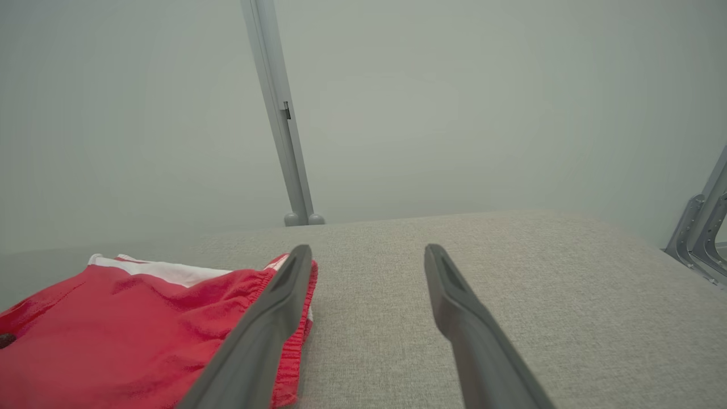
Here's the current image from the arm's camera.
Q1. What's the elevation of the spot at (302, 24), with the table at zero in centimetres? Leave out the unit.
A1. 27.6

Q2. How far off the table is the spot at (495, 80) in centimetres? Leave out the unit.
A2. 16.3

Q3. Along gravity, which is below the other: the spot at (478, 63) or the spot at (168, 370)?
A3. spot at (168, 370)

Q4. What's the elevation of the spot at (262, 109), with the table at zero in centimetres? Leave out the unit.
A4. 13.1

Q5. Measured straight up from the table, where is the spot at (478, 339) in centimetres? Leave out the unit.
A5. 11.3

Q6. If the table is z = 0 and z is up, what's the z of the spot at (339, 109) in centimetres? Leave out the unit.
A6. 12.3

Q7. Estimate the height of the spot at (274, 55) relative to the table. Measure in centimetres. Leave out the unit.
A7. 22.9

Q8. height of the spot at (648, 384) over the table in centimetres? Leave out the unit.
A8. 0.0

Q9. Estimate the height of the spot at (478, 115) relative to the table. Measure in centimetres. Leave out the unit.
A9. 10.0

